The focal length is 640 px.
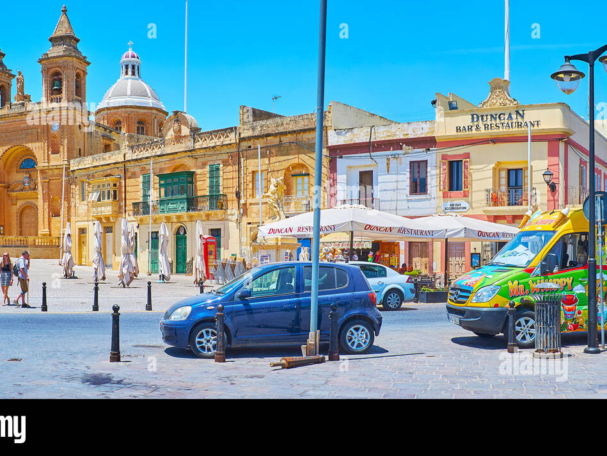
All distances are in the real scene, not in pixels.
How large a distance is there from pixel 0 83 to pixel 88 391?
193 ft

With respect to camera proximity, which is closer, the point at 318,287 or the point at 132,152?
the point at 318,287

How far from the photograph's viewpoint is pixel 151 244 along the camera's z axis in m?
41.4

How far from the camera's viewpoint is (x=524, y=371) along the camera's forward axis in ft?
28.7

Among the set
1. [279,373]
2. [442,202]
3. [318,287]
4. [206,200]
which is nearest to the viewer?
[279,373]

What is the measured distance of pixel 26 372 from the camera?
886 centimetres

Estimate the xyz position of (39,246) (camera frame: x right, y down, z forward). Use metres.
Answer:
(-21.07, 1.51, 53.03)

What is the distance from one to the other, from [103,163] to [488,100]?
28.7 m

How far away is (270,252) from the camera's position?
29.8 metres

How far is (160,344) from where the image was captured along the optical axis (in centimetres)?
1156

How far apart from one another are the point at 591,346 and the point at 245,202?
88.8 ft

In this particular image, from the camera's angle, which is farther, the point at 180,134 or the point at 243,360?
the point at 180,134

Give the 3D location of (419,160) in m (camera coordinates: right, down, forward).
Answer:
(5.42, -3.14, 29.63)

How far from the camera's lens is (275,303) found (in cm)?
1012

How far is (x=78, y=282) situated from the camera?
97.6 feet

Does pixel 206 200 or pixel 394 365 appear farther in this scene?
pixel 206 200

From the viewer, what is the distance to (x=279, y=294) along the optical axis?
10.2 m

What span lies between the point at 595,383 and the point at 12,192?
59310 mm

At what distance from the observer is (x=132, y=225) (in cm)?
2991

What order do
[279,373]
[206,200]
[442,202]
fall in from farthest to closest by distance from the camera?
[206,200]
[442,202]
[279,373]

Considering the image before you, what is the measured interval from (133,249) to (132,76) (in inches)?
1779

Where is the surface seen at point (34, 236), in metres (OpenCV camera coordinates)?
(-23.32, 0.70, 57.59)

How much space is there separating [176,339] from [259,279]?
1556 millimetres
